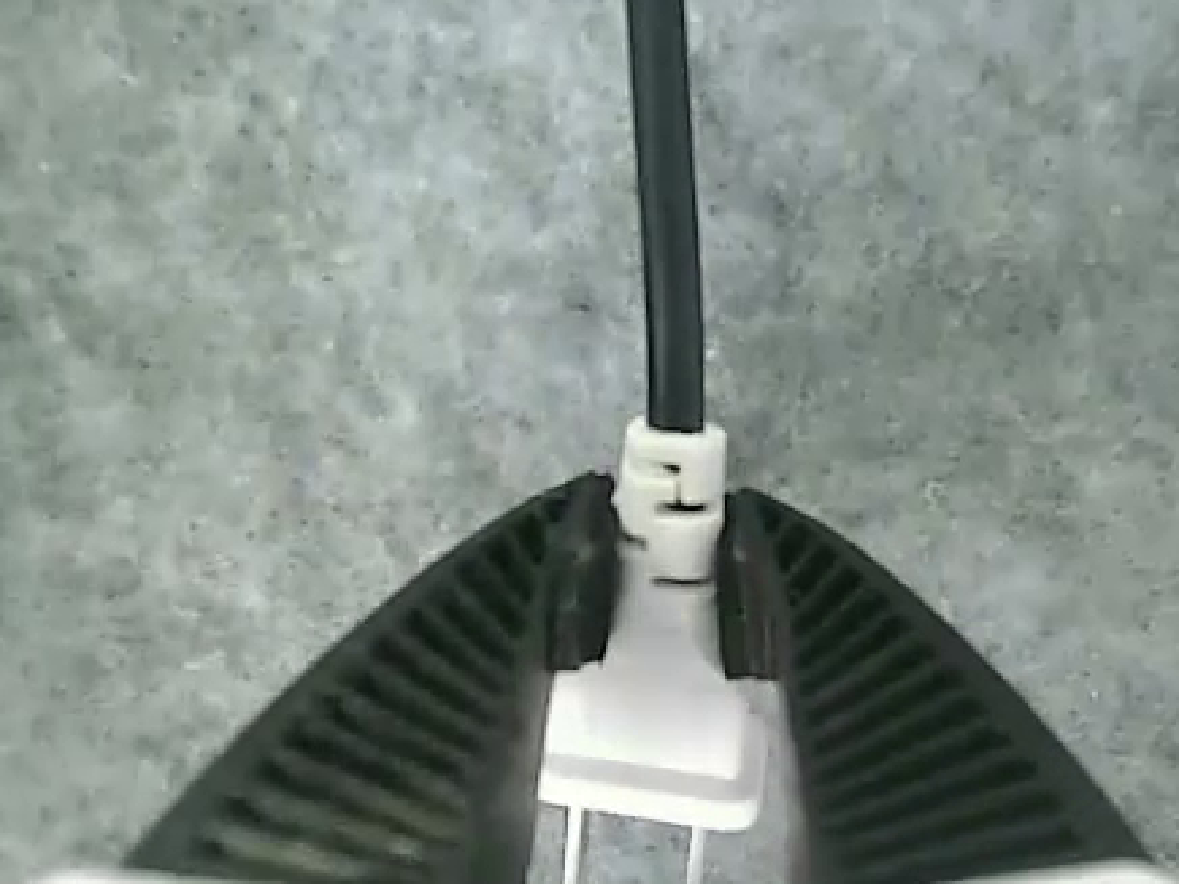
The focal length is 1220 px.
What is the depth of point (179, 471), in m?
0.148
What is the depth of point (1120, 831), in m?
0.083
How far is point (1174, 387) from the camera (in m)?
0.152
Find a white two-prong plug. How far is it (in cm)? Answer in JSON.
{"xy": [655, 736], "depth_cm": 12.7}
